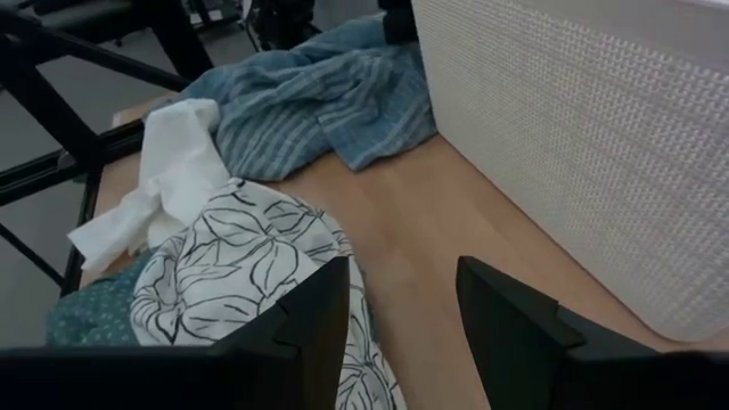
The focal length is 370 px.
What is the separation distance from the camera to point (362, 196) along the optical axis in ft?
1.380

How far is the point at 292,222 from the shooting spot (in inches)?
10.97

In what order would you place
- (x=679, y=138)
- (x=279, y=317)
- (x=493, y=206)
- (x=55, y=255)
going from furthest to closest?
(x=55, y=255) > (x=493, y=206) > (x=679, y=138) > (x=279, y=317)

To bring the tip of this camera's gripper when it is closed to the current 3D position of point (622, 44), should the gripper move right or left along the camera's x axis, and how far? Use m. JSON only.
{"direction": "right", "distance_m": 0.113}

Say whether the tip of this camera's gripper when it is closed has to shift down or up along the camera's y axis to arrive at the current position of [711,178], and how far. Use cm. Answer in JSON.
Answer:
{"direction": "up", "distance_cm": 3.2}

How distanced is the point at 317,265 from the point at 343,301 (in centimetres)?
15.3

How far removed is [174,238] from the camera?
28.3cm

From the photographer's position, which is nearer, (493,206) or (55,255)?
(493,206)

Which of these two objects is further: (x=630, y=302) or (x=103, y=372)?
(x=630, y=302)

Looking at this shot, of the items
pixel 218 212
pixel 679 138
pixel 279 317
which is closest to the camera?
pixel 279 317

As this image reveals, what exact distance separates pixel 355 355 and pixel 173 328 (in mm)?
100

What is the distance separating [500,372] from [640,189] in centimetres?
19.0

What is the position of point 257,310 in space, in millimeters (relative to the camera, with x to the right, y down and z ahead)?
(-61, 57, 202)

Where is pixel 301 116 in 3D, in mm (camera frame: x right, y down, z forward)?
(-87, -117, 480)

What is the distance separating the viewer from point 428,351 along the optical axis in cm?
28.7

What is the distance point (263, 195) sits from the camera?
0.272 meters

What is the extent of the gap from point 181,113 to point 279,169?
129 millimetres

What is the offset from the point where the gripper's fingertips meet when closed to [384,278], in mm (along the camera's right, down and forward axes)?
(4, 48, 232)

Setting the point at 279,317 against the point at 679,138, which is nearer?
the point at 279,317

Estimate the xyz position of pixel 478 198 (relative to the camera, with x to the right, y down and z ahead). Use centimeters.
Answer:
(11.5, -0.8, 38.4)

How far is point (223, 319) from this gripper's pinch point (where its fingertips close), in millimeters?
130

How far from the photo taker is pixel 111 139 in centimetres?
60.4

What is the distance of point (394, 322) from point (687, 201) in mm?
212

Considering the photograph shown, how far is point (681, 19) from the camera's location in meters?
0.149

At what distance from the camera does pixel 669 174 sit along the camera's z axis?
0.620 ft

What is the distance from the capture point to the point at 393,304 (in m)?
0.321

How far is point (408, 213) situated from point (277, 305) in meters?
0.322
